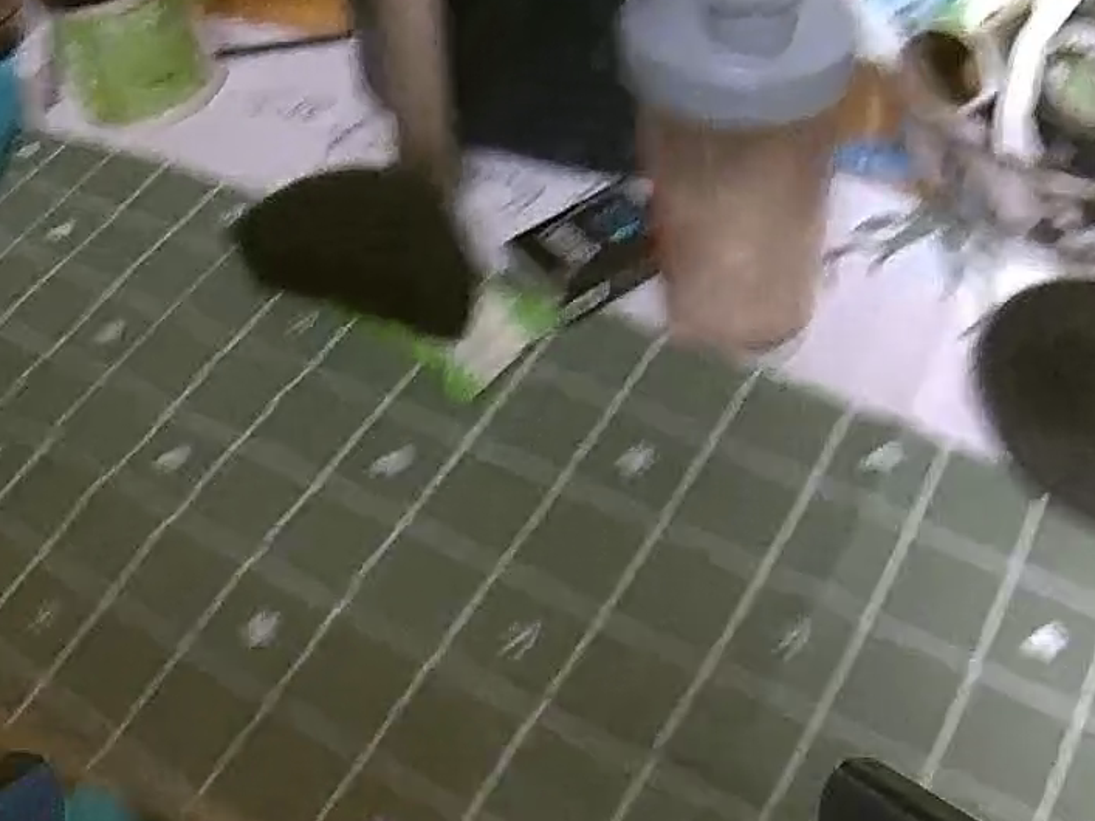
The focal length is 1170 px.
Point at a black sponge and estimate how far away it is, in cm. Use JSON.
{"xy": [363, 237], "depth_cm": 50.8}
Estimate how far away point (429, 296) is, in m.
0.50
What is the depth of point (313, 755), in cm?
42.7
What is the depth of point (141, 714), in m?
0.45
